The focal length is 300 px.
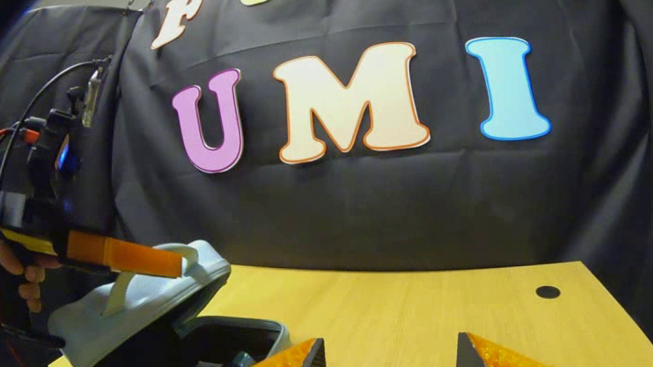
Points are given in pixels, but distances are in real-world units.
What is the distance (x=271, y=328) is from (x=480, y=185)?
557mm

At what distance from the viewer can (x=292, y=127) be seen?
742 mm

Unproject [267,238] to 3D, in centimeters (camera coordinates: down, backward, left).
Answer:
(17.5, -83.0, 17.7)

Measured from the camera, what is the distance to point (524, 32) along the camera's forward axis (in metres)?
0.54

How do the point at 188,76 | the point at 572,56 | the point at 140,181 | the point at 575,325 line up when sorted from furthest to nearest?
the point at 140,181 > the point at 188,76 > the point at 572,56 > the point at 575,325

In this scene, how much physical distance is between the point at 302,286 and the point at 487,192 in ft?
1.76

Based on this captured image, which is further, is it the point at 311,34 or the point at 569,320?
the point at 311,34

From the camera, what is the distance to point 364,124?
0.68 m

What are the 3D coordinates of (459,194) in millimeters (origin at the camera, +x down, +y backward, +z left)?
(23, -626, -308)

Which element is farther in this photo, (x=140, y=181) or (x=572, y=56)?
(x=140, y=181)

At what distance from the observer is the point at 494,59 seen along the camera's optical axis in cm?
56.8

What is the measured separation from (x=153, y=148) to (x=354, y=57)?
757 mm

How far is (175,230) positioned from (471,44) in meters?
1.13

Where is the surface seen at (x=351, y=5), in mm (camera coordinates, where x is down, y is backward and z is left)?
(-571, -678, -36)

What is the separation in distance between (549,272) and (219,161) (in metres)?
0.96

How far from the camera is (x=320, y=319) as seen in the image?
548 mm

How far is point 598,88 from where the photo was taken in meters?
0.49

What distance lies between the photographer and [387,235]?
70.4 centimetres

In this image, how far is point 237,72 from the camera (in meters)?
0.77

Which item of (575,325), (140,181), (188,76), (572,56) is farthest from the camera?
(140,181)

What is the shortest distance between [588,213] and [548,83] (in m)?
0.40

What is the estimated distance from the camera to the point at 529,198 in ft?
1.88

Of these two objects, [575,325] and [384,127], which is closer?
[575,325]
